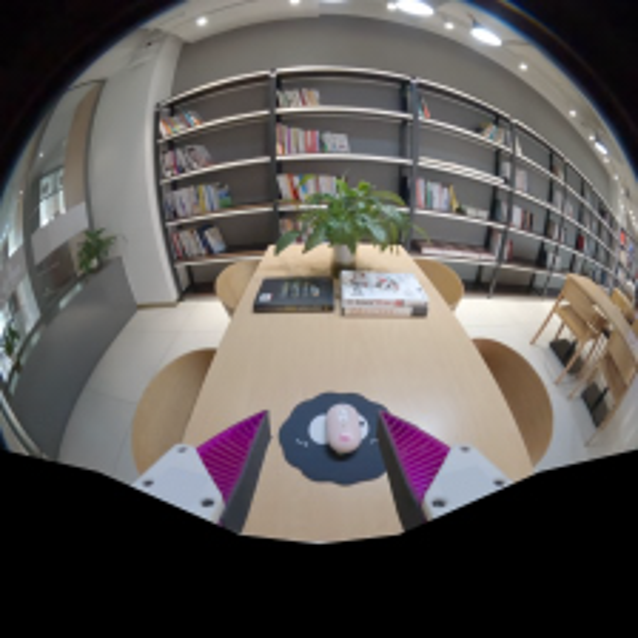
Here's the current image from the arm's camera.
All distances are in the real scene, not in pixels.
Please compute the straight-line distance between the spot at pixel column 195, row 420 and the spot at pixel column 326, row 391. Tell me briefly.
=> About 0.29 meters, straight-line.
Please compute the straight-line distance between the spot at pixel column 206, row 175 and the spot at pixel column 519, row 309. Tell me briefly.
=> About 3.61 meters, straight-line.
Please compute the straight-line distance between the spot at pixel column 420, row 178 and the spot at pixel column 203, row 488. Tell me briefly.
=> About 2.48 meters, straight-line.
